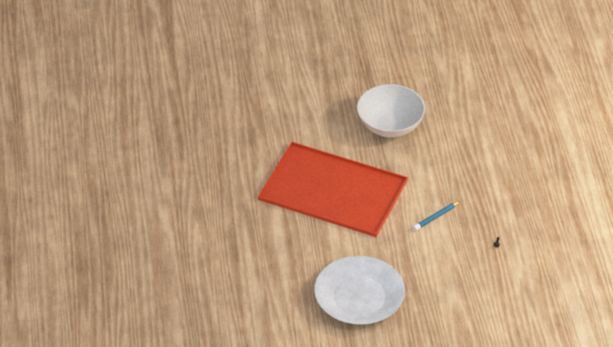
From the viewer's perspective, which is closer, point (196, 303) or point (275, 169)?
point (196, 303)

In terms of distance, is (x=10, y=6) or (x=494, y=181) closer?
(x=494, y=181)

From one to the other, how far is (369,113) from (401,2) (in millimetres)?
448

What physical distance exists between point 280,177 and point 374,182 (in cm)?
22.6

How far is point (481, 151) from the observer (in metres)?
4.70

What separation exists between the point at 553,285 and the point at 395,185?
466mm

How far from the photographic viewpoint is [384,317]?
4302 millimetres

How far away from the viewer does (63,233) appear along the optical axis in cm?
450.9

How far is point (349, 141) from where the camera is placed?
472.5cm

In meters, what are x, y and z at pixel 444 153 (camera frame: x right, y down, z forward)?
(0.335, -0.048, 4.696)

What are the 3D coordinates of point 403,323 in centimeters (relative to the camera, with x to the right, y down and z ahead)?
(21.6, 33.4, 432.3)

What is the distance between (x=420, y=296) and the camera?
437.9 cm

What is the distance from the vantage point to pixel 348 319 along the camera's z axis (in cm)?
430.9

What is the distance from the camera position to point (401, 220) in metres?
4.54

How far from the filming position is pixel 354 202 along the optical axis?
15.020 ft

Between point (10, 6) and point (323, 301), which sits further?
point (10, 6)

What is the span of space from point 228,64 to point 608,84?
0.96 m

